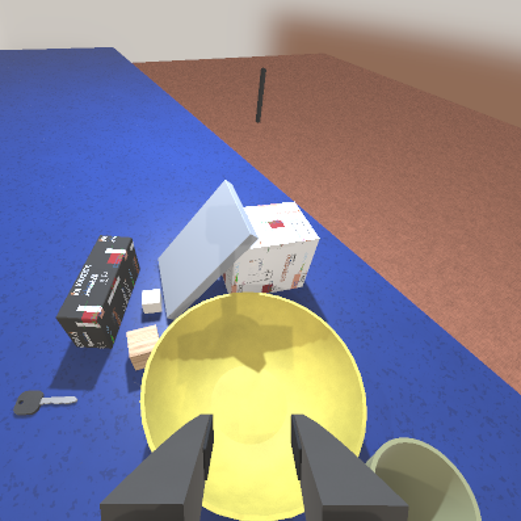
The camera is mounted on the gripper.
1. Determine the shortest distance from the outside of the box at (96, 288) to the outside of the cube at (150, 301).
about 18 millimeters
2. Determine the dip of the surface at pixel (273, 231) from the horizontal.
about 0°
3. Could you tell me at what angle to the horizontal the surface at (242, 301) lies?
about 72°
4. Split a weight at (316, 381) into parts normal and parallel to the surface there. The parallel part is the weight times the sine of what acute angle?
about 45°
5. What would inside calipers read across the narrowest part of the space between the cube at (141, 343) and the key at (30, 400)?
about 54 millimeters
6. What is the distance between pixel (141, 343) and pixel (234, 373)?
about 98 millimeters
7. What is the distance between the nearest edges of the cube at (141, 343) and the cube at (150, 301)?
about 35 millimeters
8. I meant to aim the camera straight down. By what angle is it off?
about 46°
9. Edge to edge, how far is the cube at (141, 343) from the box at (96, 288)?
about 19 millimeters
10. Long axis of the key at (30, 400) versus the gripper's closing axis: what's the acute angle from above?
about 5°
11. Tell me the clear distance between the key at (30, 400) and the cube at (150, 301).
about 105 millimeters
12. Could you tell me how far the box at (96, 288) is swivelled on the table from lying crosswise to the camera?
about 89°
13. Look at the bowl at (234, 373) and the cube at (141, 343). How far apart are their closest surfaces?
about 16 millimeters
